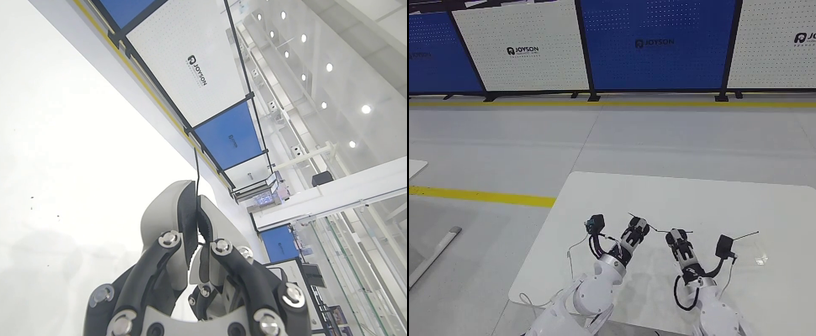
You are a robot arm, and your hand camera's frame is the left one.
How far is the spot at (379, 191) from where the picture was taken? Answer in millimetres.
3565 millimetres, roughly.
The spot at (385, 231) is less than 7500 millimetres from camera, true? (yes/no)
Yes
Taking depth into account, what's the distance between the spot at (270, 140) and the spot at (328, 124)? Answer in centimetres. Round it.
Somewhere around 140 centimetres.
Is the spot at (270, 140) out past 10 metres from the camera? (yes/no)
No
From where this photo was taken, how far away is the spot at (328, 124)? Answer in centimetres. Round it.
The camera is 526 centimetres from the spot at (328, 124).
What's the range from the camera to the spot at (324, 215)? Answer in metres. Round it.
The depth is 4.03 metres.
